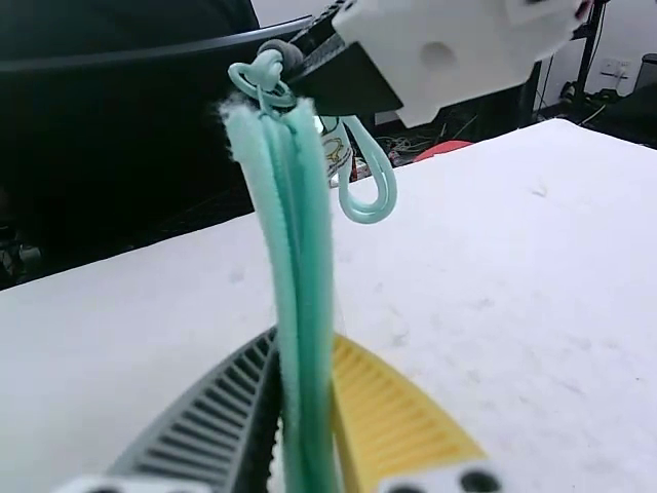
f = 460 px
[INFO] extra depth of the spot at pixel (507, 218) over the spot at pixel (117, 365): 12.4 centimetres
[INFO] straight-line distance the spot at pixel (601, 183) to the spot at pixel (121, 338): 51.1 centimetres
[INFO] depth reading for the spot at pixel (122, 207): 66.9 centimetres
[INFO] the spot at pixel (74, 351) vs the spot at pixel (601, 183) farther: The spot at pixel (601, 183)
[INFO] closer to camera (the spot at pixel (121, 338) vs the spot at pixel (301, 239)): The spot at pixel (301, 239)
